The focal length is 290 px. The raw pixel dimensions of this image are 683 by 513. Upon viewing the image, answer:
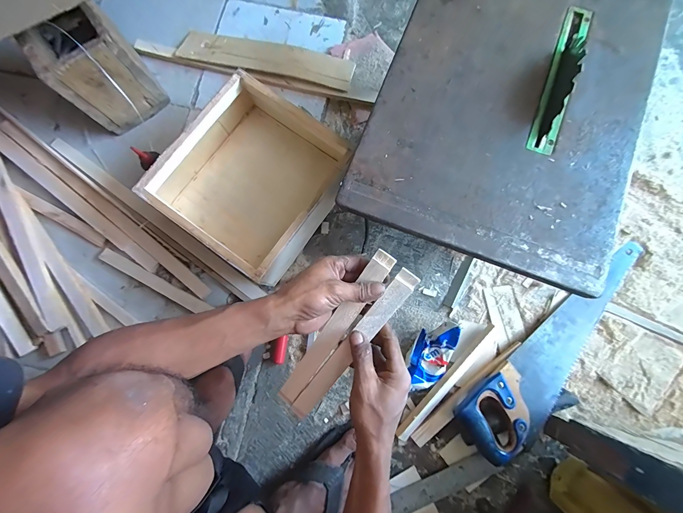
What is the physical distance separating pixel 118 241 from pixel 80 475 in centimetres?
55.4

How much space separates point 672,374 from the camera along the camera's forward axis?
531 mm

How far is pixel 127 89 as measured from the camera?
560mm

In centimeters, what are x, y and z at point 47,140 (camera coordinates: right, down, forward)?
(-61.3, -24.1, 60.7)

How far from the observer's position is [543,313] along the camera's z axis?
0.55 metres

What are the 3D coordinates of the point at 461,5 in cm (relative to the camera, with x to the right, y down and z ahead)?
(16.9, -35.6, 41.3)

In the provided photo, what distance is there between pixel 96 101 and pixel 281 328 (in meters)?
0.57

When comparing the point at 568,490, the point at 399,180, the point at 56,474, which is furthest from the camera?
the point at 568,490

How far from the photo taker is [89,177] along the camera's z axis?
23.53 inches

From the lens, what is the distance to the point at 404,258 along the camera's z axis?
0.59m

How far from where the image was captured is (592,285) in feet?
1.10

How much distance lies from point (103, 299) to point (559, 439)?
86.5 centimetres

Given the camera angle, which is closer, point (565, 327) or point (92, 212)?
point (565, 327)

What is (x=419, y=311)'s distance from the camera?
1.884 feet

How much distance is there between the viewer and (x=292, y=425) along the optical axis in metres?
0.55

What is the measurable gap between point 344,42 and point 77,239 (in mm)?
711

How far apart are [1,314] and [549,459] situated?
3.364 ft

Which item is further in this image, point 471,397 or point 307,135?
point 307,135

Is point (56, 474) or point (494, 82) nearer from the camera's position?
point (56, 474)

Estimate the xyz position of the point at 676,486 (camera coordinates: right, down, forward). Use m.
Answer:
(0.375, 0.258, 0.326)

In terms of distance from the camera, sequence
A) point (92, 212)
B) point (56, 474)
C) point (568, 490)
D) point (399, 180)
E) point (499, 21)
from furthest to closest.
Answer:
point (92, 212)
point (568, 490)
point (499, 21)
point (399, 180)
point (56, 474)

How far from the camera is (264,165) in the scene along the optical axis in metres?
0.60

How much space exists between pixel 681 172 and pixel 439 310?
583 millimetres
